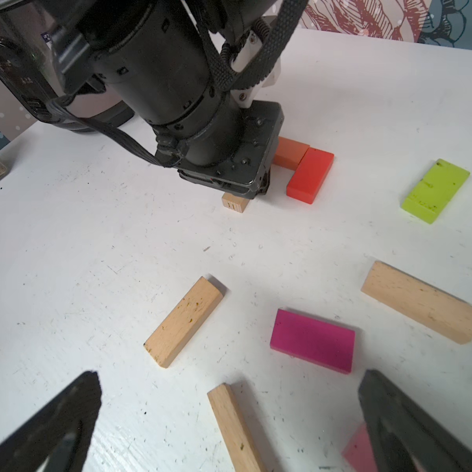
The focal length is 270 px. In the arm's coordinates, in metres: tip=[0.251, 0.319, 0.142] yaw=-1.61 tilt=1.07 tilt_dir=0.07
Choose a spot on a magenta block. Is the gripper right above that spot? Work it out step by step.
Magenta block: at (313, 339)
Where the gripper would land: (265, 407)
Offset right in the image ≈ 0.041 m
Offset up in the image ≈ 0.042 m
Image right, in the arm's axes = (cos(yaw), sin(yaw)) = (cos(-1.61), sin(-1.61)) = (-0.039, -0.999)
Image up, in the arm's axes = (-sin(yaw), cos(yaw)) = (0.999, -0.039)
Move = offset right × image right + offset up × image up = 0.041 × (-0.039, -0.999) + 0.042 × (0.999, -0.039) = (0.040, -0.043) m
New position = tip + move = (0.251, 0.319) + (0.040, -0.043) = (0.291, 0.276) m
Length of the move = √(0.040² + (-0.043)²) = 0.059 m
Lined up (within 0.02 m)? 0.059 ≥ 0.02, so no
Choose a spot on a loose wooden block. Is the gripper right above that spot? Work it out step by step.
Loose wooden block: at (235, 425)
Where the gripper would land: (265, 407)
Offset right in the image ≈ -0.019 m
Offset up in the image ≈ -0.011 m
Image right, in the arm's axes = (cos(yaw), sin(yaw)) = (cos(-1.61), sin(-1.61)) = (-0.039, -0.999)
Image up, in the arm's axes = (-sin(yaw), cos(yaw)) = (0.999, -0.039)
Move = offset right × image right + offset up × image up = -0.019 × (-0.039, -0.999) + (-0.011) × (0.999, -0.039) = (-0.010, 0.019) m
New position = tip + move = (0.251, 0.319) + (-0.010, 0.019) = (0.241, 0.338) m
Length of the move = √((-0.010)² + 0.019²) = 0.021 m
Lined up (within 0.02 m)? 0.021 ≥ 0.02, so no
